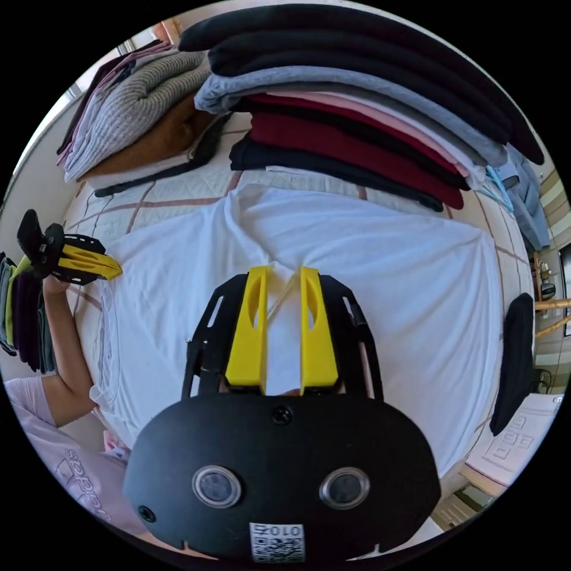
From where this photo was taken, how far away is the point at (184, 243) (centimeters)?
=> roughly 19.0 centimeters
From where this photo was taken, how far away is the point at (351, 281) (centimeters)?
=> roughly 17.4 centimeters
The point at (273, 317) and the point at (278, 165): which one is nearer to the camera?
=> the point at (273, 317)
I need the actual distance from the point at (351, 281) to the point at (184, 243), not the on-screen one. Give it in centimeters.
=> roughly 21.0 centimeters
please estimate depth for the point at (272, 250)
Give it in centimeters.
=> roughly 18.3 centimeters
